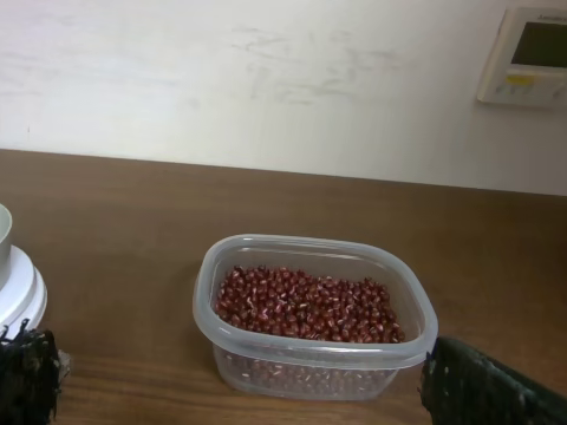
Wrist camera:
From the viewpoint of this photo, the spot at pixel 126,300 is 33.6 centimetres away.
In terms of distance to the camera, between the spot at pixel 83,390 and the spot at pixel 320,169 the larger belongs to the spot at pixel 320,169.
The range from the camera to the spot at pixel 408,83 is 58.5 centimetres.
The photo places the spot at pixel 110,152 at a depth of 60.0 centimetres.
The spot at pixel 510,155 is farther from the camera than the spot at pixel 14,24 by 15.1 centimetres.
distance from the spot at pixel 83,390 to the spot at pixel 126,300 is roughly 9.2 centimetres
